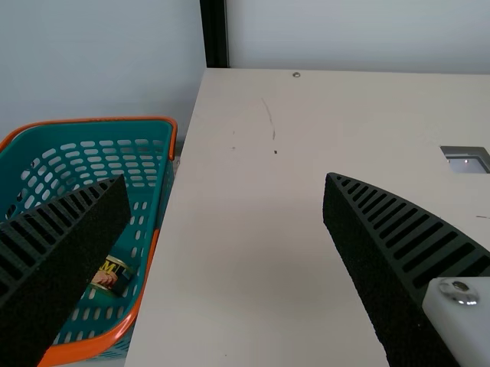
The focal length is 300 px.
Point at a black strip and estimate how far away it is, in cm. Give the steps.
Location: (215, 46)
Opposite edges: (203, 34), (226, 33)
Span in the image = √((226 - 203)² + (34 - 33)²) = 23 px
Physical span ≈ 4.0 cm
Depth = focal length × physical span / span in the image = 300 × 4.0 / 23 = 52.2 cm
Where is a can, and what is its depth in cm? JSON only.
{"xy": [111, 279], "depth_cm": 47.2}
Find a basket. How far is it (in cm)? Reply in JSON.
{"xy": [50, 158], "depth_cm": 54.1}
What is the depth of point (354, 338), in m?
0.26
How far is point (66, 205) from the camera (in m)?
0.10
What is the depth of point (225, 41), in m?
0.53
